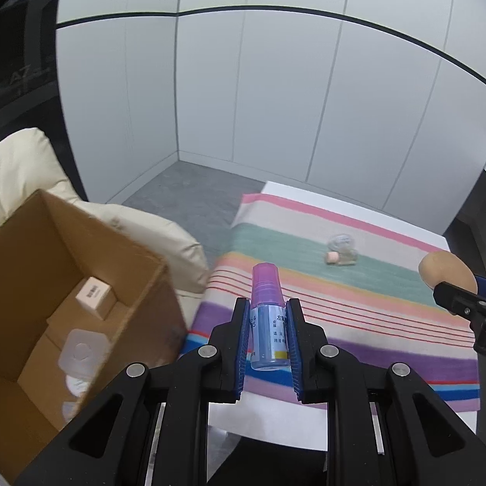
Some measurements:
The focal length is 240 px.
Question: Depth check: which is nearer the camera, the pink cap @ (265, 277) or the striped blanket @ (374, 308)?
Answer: the pink cap

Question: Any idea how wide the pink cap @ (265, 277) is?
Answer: 15 mm

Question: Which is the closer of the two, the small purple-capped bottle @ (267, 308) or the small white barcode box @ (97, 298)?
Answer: the small purple-capped bottle

